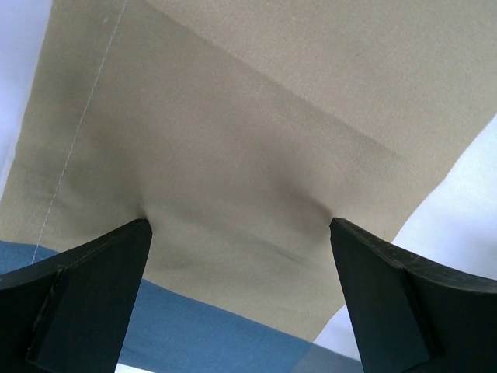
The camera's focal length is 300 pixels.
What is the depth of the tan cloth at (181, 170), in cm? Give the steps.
Actual size ~ 19.7 cm
Endpoints: (11, 170), (448, 170)
Apparent size = 448 - 11 = 437 px
Depth = focal length * actual size / apparent size = 300 * 19.7 / 437 = 13.5 cm
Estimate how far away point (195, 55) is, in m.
0.12
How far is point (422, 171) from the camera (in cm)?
14.2
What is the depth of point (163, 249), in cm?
14.9
